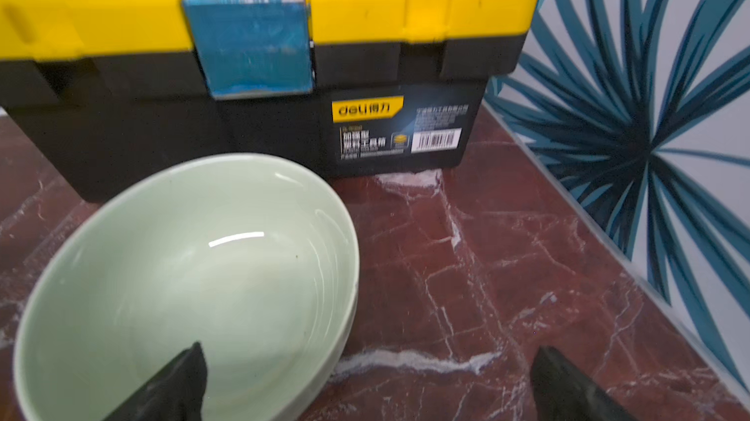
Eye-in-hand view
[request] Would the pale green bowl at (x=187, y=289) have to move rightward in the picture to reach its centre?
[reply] yes
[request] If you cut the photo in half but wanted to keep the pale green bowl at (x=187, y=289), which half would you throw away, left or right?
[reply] right
